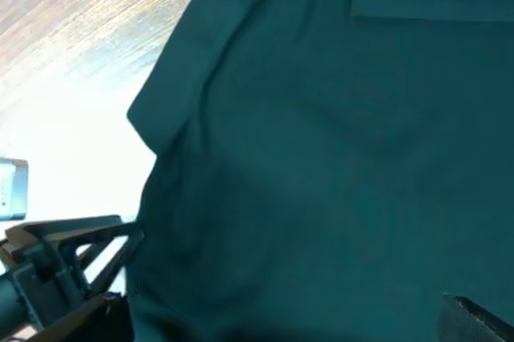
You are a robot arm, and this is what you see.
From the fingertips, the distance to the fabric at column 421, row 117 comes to 22.9 centimetres.
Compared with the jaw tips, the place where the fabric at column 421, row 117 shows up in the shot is higher.
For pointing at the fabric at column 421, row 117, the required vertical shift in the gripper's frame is down.
